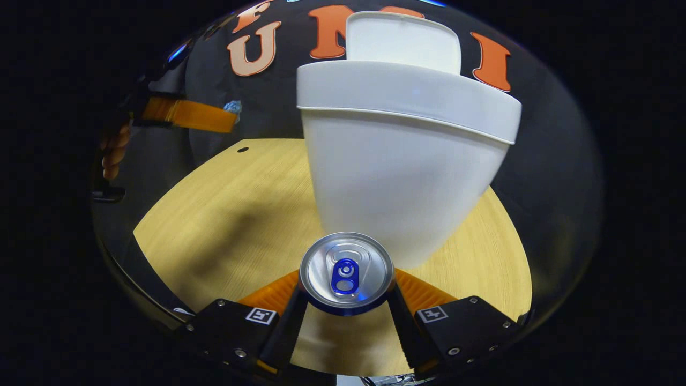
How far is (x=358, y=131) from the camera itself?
12.1 centimetres

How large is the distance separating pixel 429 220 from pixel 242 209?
0.380 meters

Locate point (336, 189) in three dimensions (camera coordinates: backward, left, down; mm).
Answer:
(-176, 7, -10)

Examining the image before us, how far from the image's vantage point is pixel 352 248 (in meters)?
0.117

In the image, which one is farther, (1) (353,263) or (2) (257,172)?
(2) (257,172)

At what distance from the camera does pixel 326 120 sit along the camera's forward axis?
124 mm

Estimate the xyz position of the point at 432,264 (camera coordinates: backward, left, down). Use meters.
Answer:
(-0.254, -0.157, 0.132)

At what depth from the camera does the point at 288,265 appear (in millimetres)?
253

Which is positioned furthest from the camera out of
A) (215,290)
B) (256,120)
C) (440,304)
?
(256,120)

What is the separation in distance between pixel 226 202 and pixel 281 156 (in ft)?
0.891

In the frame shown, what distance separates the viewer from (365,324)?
0.575 ft

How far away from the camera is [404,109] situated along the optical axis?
0.312ft

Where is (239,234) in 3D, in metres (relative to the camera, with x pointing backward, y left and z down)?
(-0.296, 0.213, 0.084)

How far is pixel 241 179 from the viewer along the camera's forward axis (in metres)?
0.453

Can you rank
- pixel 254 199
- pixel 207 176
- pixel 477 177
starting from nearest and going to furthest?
pixel 477 177 → pixel 254 199 → pixel 207 176

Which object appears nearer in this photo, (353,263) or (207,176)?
(353,263)

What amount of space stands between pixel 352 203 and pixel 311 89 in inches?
5.15

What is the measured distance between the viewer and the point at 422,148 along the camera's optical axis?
4.45 inches

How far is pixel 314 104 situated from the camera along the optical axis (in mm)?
116

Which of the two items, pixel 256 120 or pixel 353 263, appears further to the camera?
pixel 256 120

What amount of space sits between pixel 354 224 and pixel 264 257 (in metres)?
0.181

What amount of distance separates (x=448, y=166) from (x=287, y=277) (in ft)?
0.539

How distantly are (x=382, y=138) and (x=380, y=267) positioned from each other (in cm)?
10.5
